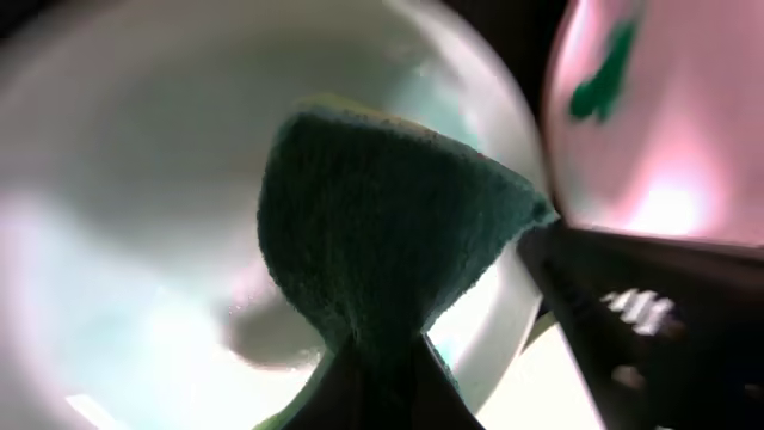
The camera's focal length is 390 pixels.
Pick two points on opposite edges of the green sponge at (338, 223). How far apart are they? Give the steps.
Actual size: about 5.3 cm
Edge pixels: (265, 170), (449, 305)
Apparent size = sqrt((449 - 265)^2 + (305 - 170)^2) = 228 px
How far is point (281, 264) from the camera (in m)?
0.10
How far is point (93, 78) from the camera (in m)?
0.10
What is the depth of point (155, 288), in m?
0.12
